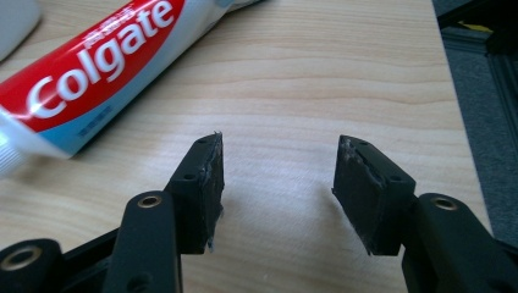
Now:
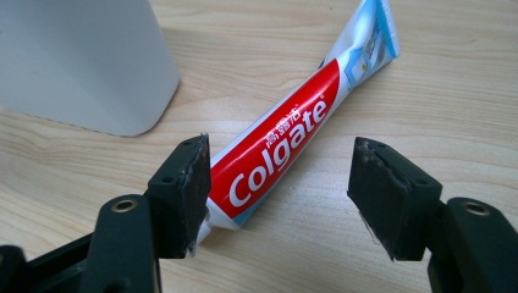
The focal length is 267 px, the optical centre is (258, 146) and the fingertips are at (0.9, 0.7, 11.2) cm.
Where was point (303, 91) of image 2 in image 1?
out of view
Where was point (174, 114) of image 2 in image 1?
[28, 51]
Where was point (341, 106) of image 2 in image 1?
[219, 33]
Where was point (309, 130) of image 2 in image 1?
[150, 34]
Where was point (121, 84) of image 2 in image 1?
out of view
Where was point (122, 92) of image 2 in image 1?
out of view
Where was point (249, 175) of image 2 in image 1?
[59, 79]
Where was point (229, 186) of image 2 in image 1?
[29, 91]
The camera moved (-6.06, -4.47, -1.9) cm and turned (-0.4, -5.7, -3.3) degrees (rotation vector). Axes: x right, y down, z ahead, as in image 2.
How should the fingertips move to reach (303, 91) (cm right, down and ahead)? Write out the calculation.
Match in image 1: out of view, so can't triangulate
Depth ~ 14.5 cm
Right of the camera = (x - centre x) * depth / focal length = (303 - 258) * 14.5 / 267 = 2.4 cm
Down from the camera = (y - centre y) * depth / focal length = (91 - 146) * 14.5 / 267 = -3.0 cm
Offset = (right, down, depth) - fingertips = (2.4, -3.0, 14.5) - (0.9, 0.7, 11.2) = (1.5, -3.7, 3.3) cm
Between the fingers? no
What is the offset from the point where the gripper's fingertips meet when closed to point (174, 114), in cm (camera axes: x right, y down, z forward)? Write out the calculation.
Match in image 1: (28, 51)
Lens distortion: small
Corrected for the turn = (28, 51) rotated by (0.4, 5.7, 3.3) degrees = (76, 45)
Parallax in x = 76 - 174 = -98 px
Pixels from centre = 76 - 258 = -182 px
Depth = (focal length * move right - pixels from centre * move ahead) / parallax = (267 * (-6.06) - (-182) * (-1.9)) / (-98) = (-1618.02 - 345.8) / (-98) = -1963.82 / (-98) = 20.0 cm
Right of the camera = (x - centre x) * depth / focal length = (174 - 258) * 20.0 / 267 = -6.3 cm
Down from the camera = (y - centre y) * depth / focal length = (114 - 146) * 20.0 / 267 = -2.4 cm
Offset = (right, down, depth) - fingertips = (-6.3, -2.4, 20.0) - (0.9, 0.7, 11.2) = (-7.2, -3.1, 8.8) cm
Between the fingers? no
